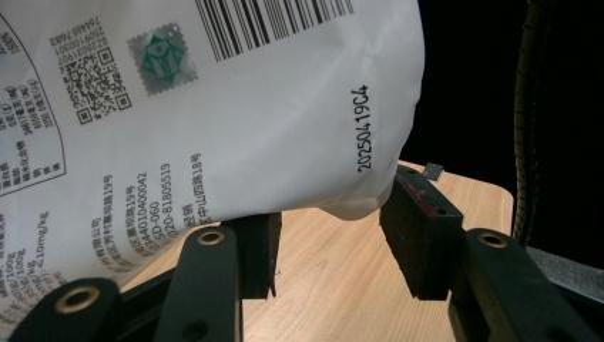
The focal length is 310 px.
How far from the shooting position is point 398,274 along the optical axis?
25.2 cm

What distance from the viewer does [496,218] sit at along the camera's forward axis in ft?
1.044

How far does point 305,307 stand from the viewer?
0.224 metres

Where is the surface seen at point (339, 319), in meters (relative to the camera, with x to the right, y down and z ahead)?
(0.026, 0.104, 0.215)

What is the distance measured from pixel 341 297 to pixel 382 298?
0.102 feet

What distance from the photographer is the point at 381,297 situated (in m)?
0.232

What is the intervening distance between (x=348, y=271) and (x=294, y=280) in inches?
1.78

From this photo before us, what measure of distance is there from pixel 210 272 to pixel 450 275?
2.20 inches

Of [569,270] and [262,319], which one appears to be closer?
[262,319]

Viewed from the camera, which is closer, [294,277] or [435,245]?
[435,245]

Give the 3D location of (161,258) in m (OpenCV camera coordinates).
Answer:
(-0.121, 0.075, 0.264)

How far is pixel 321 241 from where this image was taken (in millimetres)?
286

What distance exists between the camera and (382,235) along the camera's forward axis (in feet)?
0.965

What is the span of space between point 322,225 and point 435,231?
9.38 inches

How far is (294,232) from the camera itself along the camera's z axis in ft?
0.972

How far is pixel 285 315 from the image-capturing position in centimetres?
21.7
